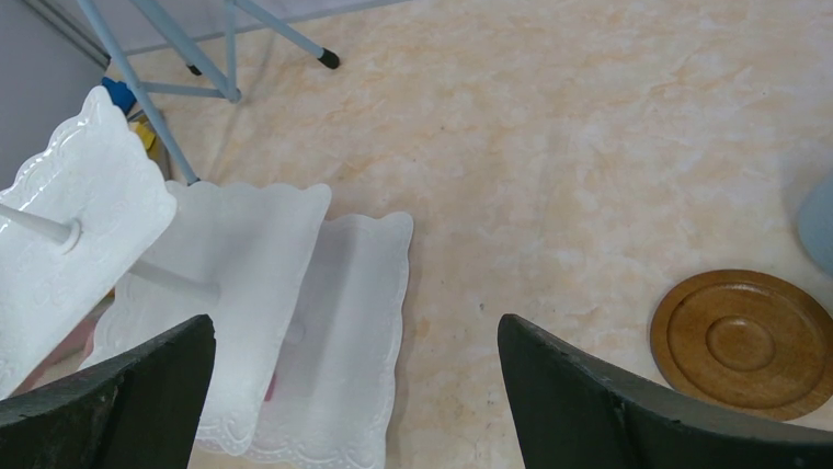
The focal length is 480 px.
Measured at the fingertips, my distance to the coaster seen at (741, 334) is 33cm.
